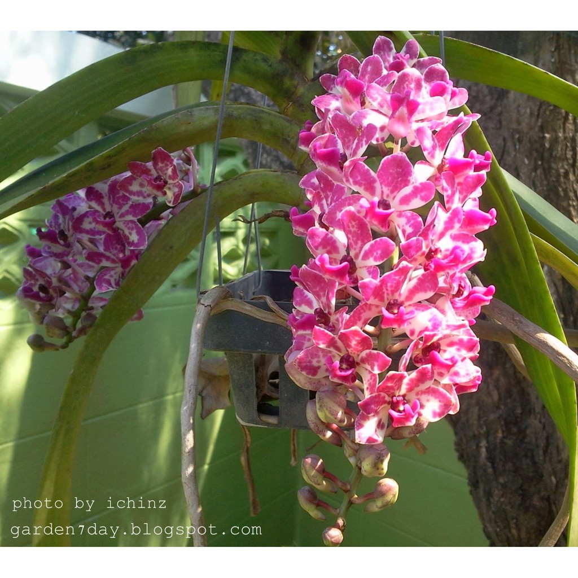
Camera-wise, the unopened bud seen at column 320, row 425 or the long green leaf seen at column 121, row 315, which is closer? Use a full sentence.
Of the unopened bud seen at column 320, row 425 and the long green leaf seen at column 121, row 315, the camera is closer to the unopened bud.

